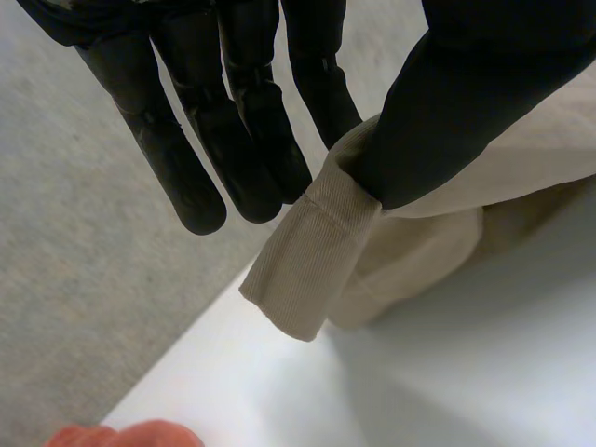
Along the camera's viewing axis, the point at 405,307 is 288 millimetres out.
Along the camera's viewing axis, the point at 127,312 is 547 millimetres out.
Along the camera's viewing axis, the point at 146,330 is 559 millimetres out.
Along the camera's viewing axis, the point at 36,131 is 493 millimetres out.
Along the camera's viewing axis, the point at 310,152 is 695 millimetres out.
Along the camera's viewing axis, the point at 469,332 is 233 millimetres out.
